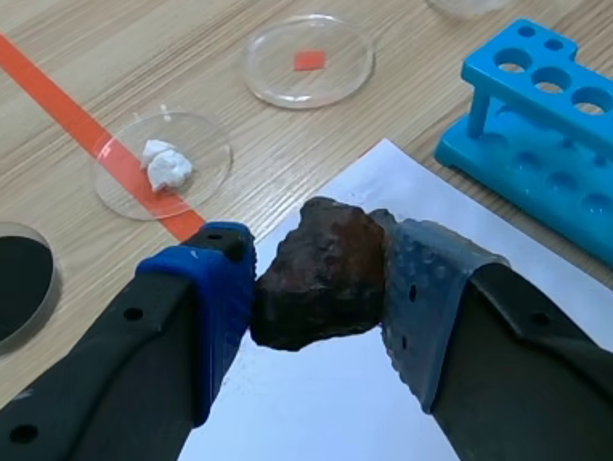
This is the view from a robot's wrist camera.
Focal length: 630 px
1. What depth would a depth sensor at the camera report for the mineral at column 323, row 277? I need it in centimetres. Format: JSON
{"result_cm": 13.5}
